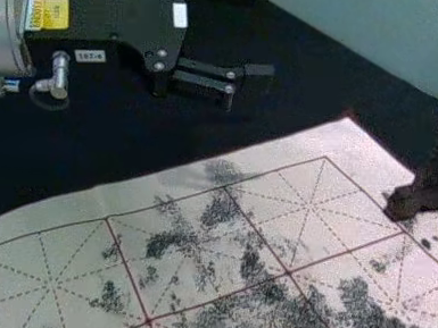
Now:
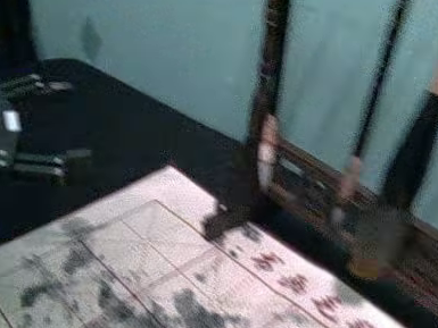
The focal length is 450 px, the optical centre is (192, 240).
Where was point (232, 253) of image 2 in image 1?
[426, 244]
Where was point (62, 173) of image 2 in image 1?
[232, 90]
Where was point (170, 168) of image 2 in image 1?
[348, 121]
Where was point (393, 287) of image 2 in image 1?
out of view
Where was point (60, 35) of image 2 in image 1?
out of view
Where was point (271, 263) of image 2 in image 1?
out of view
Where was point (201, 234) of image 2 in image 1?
[384, 211]
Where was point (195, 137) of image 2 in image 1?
[380, 88]
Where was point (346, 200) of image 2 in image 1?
out of view
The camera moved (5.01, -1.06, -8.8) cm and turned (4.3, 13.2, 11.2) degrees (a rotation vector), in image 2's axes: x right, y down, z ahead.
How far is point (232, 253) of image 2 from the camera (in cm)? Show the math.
Same point in image 1: (426, 244)
Lens distortion: small
Corrected for the turn = (426, 244) rotated by (-4.3, -13.2, -11.2) degrees = (307, 244)
Disparity in x = 307 − 232 = 75 px
Pixels from centre = 307 − 192 = 115 px
Depth = (focal length × move right − pixels from centre × move ahead) / disparity = (450 × 5.01 − 115 × (-8.8)) / 75 = (2254.5 − (-1012)) / 75 = 3266.5 / 75 = 43.6 cm
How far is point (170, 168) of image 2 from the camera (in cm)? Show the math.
Same point in image 1: (348, 121)
Lens distortion: small
Corrected for the turn = (348, 121) rotated by (-4.3, -13.2, -11.2) degrees = (217, 144)
Disparity in x = 217 − 170 = 47 px
Pixels from centre = 217 − 192 = 25 px
Depth = (focal length × move right − pixels from centre × move ahead) / disparity = (450 × 5.01 − 25 × (-8.8)) / 47 = (2254.5 − (-220)) / 47 = 2474.5 / 47 = 52.6 cm
